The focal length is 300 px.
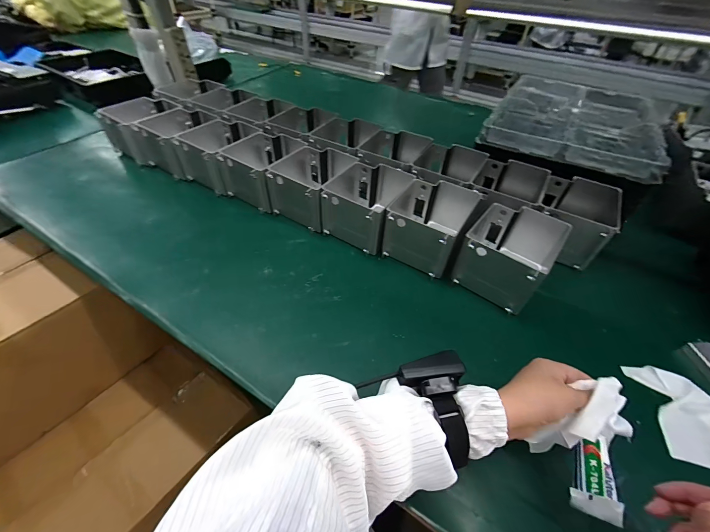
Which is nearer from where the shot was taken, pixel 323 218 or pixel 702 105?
pixel 323 218

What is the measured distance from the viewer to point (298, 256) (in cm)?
58.6

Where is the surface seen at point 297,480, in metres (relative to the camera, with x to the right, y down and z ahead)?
(-0.041, 0.151, 0.212)

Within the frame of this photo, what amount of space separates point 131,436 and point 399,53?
2.10 metres

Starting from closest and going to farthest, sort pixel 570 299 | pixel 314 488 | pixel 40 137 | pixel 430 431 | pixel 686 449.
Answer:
1. pixel 314 488
2. pixel 430 431
3. pixel 686 449
4. pixel 570 299
5. pixel 40 137

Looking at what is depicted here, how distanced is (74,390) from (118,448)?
0.689ft

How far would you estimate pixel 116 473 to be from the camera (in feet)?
2.26

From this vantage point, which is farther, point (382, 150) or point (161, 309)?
point (382, 150)

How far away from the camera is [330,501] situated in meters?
0.22

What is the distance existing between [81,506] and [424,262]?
879 millimetres

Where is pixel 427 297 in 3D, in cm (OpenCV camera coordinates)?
(12.3, 5.4, 51.5)

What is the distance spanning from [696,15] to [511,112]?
1.546ft

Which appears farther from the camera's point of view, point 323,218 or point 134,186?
point 134,186

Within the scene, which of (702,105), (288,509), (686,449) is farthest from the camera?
(702,105)

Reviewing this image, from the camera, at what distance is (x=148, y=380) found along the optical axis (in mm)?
822

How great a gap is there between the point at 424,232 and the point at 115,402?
951mm

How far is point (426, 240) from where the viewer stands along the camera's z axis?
0.51m

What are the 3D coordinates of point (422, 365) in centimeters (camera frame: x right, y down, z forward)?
(7.3, 10.7, 32.5)

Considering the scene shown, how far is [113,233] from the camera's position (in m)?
0.61

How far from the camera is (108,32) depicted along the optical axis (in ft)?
5.28

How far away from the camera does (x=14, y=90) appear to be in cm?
87.6

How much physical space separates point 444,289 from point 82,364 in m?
0.90

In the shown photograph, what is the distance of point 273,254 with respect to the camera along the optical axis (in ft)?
1.93
